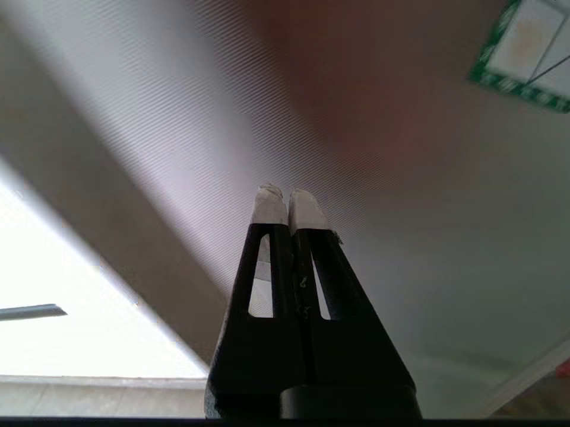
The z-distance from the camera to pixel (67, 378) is 6.2 ft.
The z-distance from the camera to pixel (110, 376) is 5.7 ft.
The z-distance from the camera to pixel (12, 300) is 5.1 ft.
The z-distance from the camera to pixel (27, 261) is 3.8 ft.
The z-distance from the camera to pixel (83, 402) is 5.8 ft.
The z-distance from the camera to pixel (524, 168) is 1.5 ft.
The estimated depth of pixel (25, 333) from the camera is 5.3 ft.
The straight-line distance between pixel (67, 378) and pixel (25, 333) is 1.4 ft.
